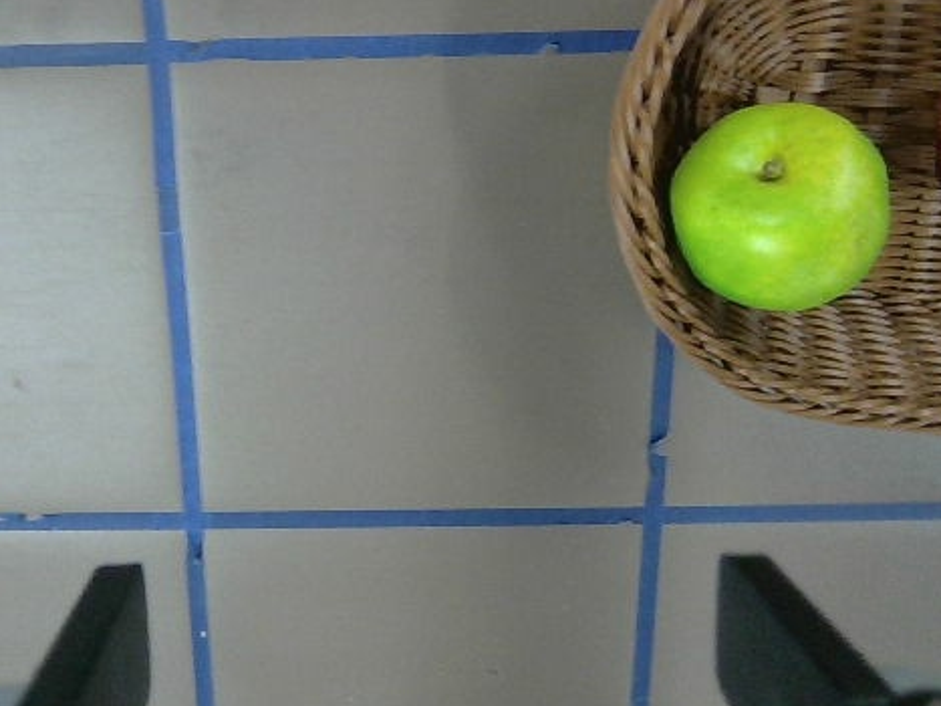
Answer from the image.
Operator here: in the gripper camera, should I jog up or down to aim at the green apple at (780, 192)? up
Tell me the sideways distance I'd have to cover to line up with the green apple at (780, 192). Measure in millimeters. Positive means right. 150
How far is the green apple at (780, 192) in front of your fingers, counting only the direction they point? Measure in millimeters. 206
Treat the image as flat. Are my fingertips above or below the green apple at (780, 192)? below
